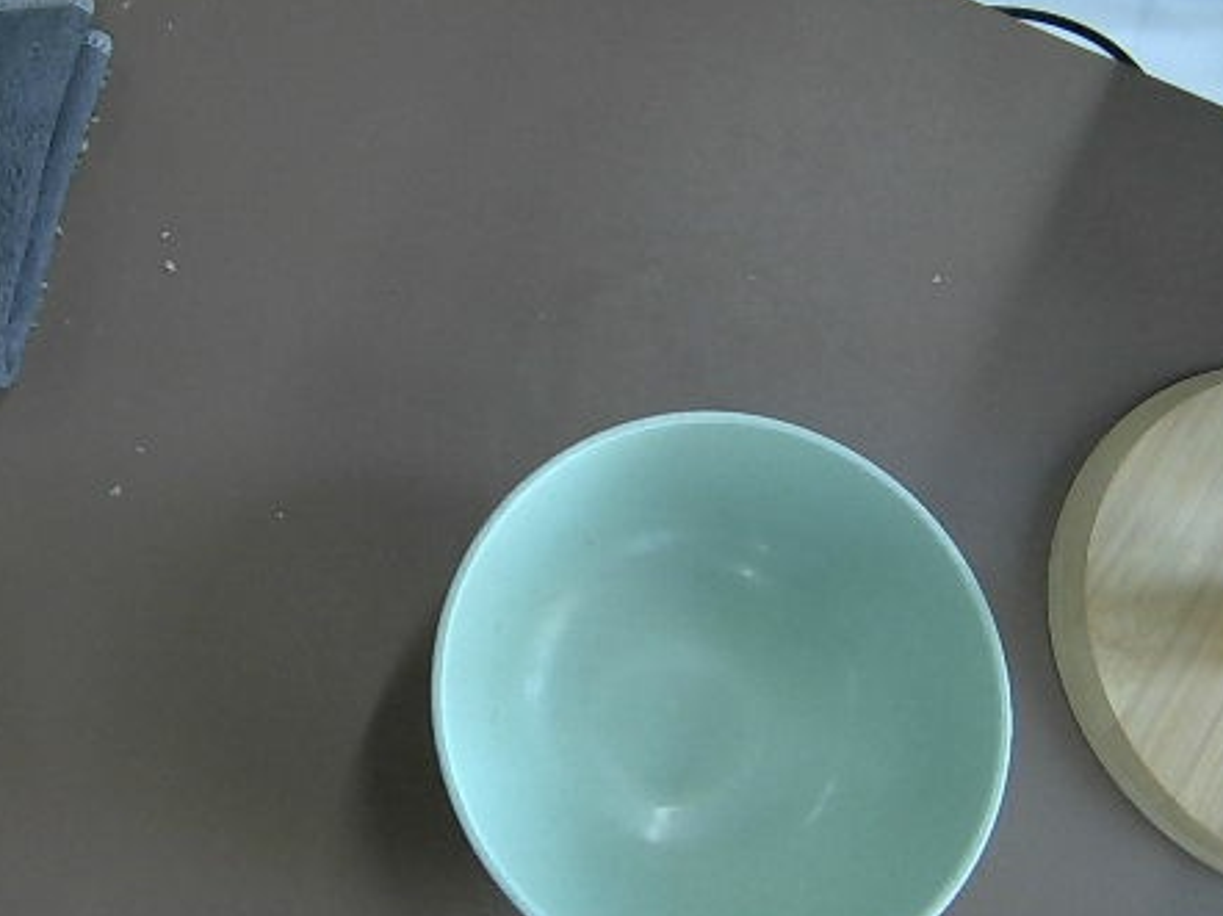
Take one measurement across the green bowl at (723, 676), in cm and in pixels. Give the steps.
Actual size ≈ 13.3 cm
Edges: (435, 708), (1008, 708)
Apparent size = 1008 − 435 = 573 px
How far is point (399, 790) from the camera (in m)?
0.340
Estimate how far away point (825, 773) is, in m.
0.330
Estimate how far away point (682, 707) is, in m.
0.342
